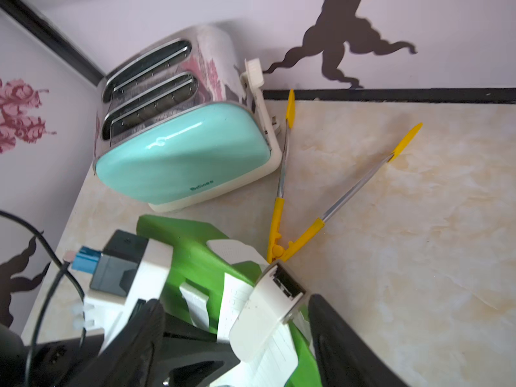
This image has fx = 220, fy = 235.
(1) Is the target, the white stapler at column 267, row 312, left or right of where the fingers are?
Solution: right
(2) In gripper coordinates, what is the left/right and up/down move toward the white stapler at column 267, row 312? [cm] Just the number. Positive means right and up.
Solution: (1.9, -3.7)
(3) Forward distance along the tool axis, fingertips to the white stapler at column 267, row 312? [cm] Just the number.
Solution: 2.6
